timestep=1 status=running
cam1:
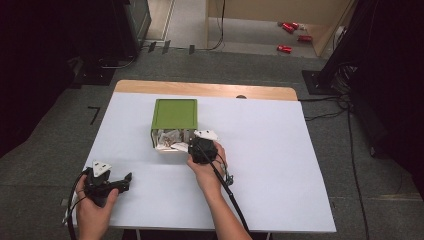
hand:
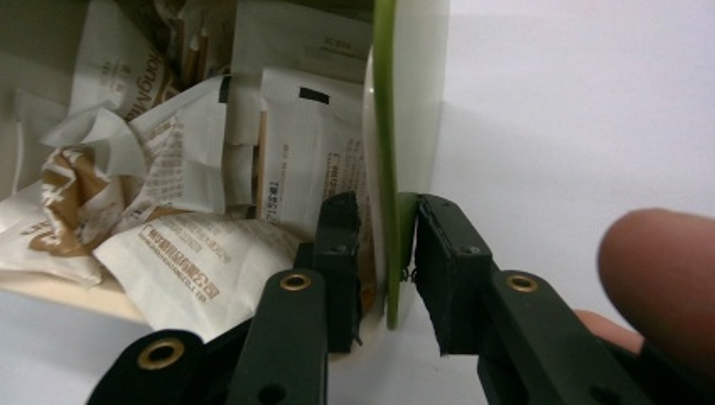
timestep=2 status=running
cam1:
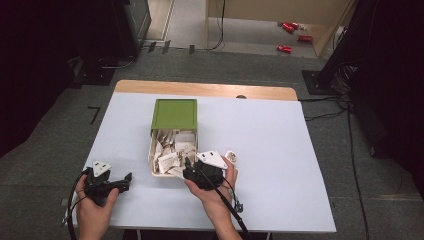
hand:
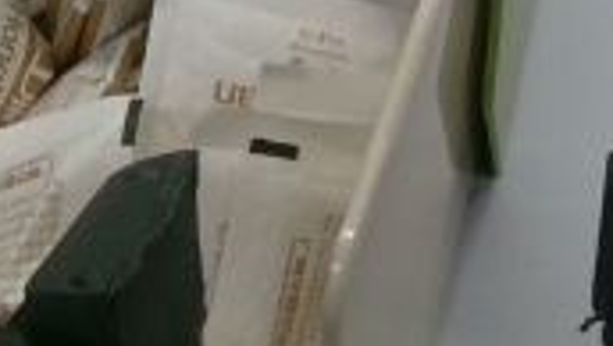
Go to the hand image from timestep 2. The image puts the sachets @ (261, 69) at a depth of 0.150 m.
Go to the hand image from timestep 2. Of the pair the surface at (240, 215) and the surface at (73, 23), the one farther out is the surface at (73, 23).
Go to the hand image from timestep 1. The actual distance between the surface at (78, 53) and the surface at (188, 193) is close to 0.078 m.
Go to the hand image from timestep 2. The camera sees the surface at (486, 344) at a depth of 0.188 m.
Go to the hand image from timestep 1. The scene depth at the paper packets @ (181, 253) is 0.095 m.
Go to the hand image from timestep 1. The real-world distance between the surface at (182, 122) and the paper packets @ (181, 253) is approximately 0.040 m.
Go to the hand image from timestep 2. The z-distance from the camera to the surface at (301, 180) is 0.140 m.
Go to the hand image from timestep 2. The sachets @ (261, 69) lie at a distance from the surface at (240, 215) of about 0.030 m.
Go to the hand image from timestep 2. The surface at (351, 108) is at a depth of 0.148 m.
